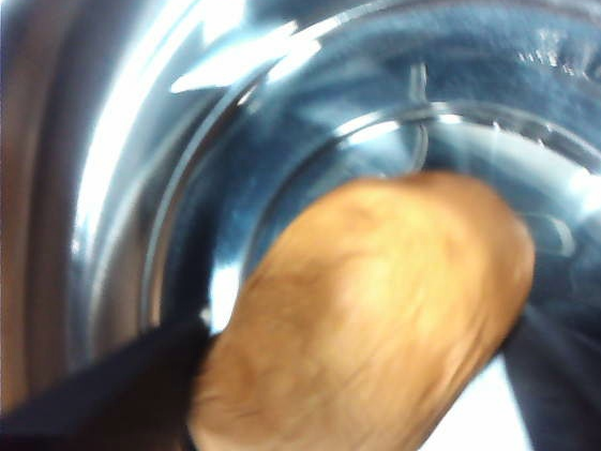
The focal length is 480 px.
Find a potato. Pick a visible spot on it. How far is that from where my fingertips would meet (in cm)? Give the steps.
Where the fingertips would meet: at (355, 308), depth ≈ 12.3 cm
Potato: at (364, 311), depth ≈ 8.7 cm
Ahead = object depth − fingertip depth = 8.7 − 12.3 = -3.6 cm
Right of the fingertips ≈ 0.1 cm
Down from the fingertips ≈ -0.8 cm
Total distance = √(ahead² + right² + down²) = √((-3.6)² + 0.1² + (-0.8)²) = 3.7 cm
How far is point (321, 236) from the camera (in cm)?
10.1
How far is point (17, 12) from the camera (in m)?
0.108
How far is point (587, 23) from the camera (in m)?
0.112
